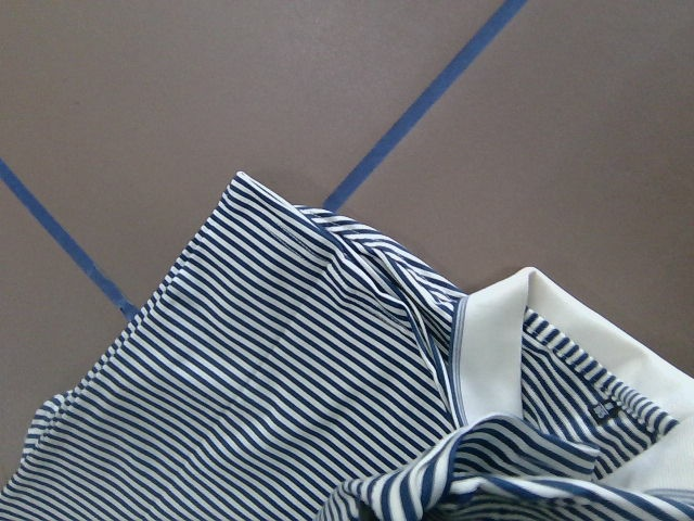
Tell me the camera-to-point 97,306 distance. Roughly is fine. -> Approximately 0.34 meters
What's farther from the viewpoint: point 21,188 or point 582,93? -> Point 21,188
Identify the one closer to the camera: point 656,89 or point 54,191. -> Point 656,89
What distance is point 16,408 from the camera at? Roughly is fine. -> Approximately 0.34 meters
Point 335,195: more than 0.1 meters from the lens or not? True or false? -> True
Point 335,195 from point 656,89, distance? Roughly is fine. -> Approximately 0.19 meters
